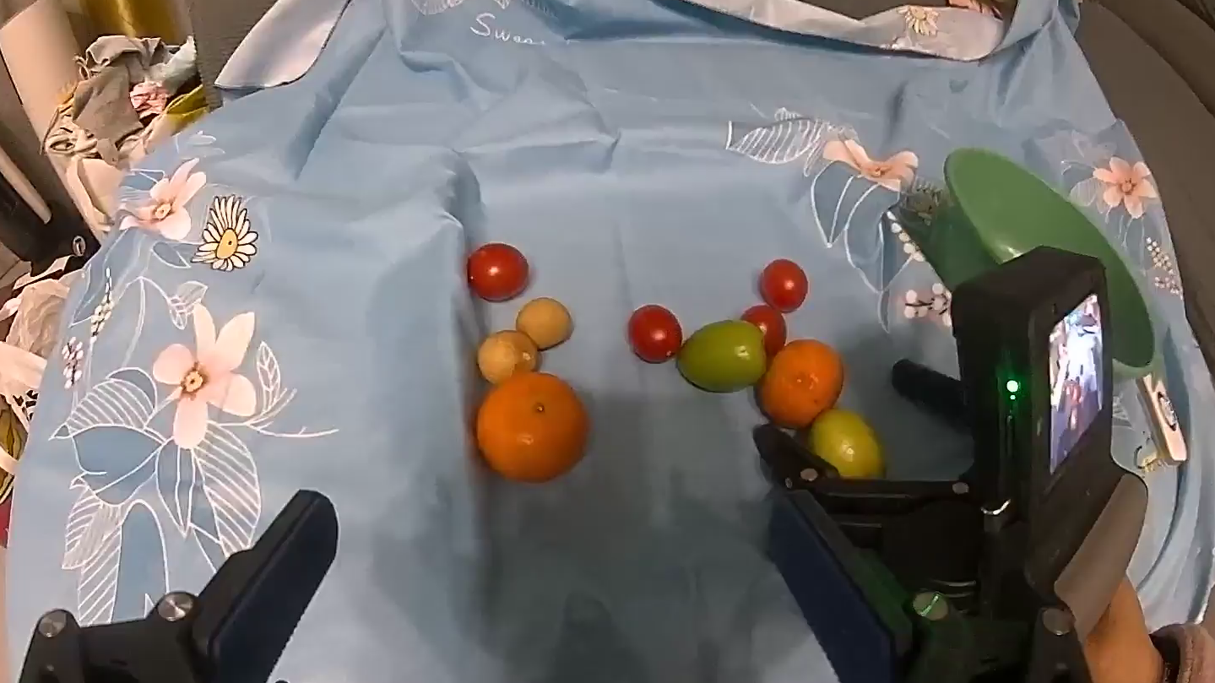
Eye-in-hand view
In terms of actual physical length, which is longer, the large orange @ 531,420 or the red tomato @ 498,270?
large orange

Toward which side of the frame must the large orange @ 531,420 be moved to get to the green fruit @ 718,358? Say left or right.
right

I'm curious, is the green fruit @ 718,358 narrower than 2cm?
No

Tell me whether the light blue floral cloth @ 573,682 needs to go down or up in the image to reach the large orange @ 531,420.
up

